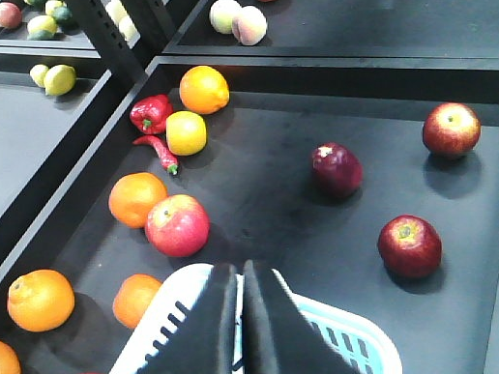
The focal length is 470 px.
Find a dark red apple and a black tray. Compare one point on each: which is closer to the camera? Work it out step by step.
Dark red apple: at (408, 244), depth: about 56.4 cm
Black tray: at (292, 104), depth: about 90.1 cm
Compare the depths: 56.4 < 90.1
Closer: dark red apple
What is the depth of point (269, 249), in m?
0.718
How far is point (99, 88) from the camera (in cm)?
103.5
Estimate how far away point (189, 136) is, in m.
0.852
